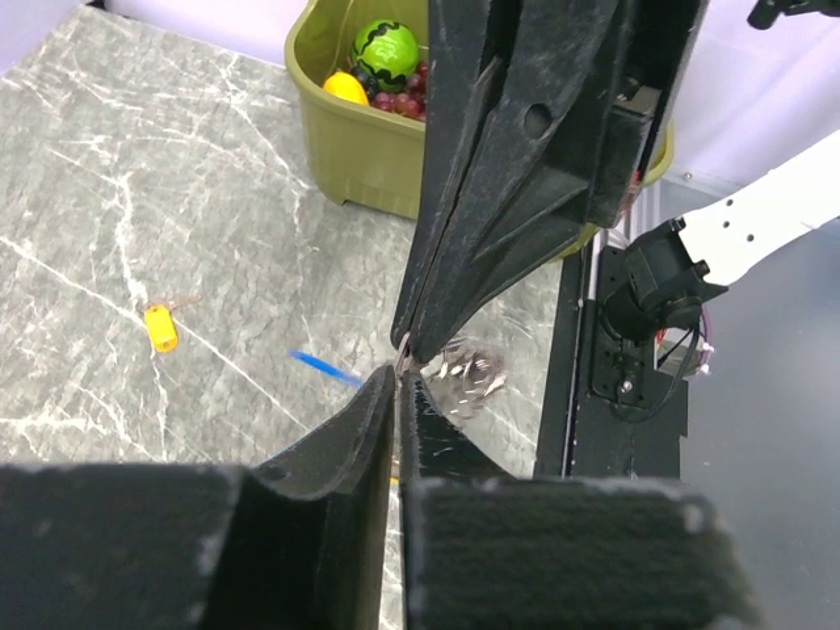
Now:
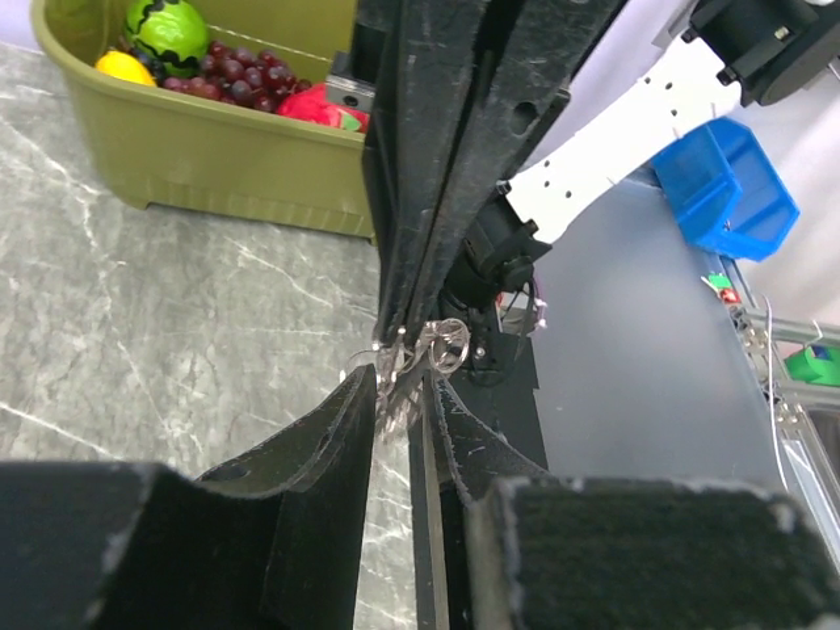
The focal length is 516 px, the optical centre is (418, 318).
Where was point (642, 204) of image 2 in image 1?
out of view
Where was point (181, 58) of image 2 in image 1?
[393, 76]
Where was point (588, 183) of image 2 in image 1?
[777, 227]
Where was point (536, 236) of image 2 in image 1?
[706, 278]
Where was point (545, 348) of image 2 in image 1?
[703, 395]
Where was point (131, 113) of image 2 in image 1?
[344, 126]
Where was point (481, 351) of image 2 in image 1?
[628, 384]
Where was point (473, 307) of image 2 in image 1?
[628, 339]
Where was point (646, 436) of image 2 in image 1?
[813, 520]
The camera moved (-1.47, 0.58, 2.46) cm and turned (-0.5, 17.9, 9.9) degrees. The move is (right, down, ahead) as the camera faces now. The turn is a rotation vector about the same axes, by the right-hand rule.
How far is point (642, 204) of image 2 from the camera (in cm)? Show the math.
Match in image 1: out of view, so can't triangulate
Depth ≈ 84.8 cm
